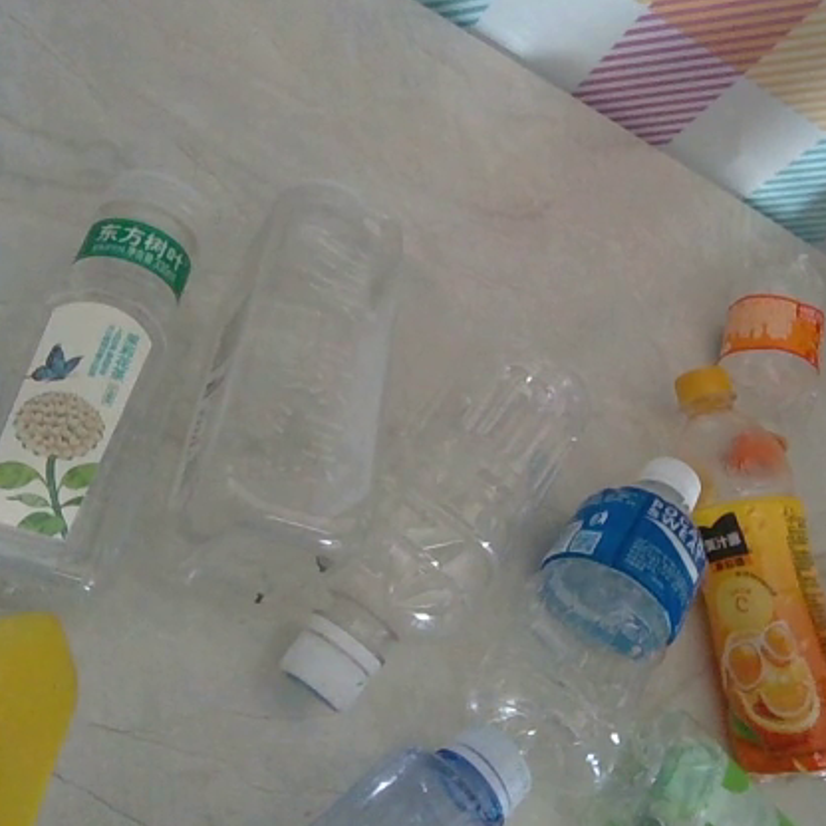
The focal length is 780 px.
From the camera's perspective, should a hand pushing the orange bottle @ column 777, row 644 sideways away from the gripper start on its right or left side? -> left
If I tell someone standing where the camera is to look right of the blue-labelled bottle @ column 459, row 789 to find the orange bottle @ column 777, row 644, is that correct advice? -> yes
